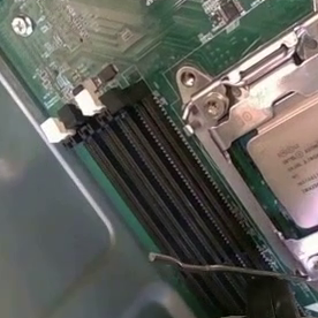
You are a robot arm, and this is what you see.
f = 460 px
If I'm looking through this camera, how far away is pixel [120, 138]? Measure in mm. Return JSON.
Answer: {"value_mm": 178}
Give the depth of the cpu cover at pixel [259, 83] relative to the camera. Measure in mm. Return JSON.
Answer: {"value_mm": 143}
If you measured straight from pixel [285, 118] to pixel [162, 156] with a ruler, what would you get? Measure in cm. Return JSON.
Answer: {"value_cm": 5}
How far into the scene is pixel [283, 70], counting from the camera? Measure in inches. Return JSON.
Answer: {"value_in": 5}
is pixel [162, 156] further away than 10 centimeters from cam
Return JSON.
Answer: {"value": true}
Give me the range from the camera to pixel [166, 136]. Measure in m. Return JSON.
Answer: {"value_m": 0.17}
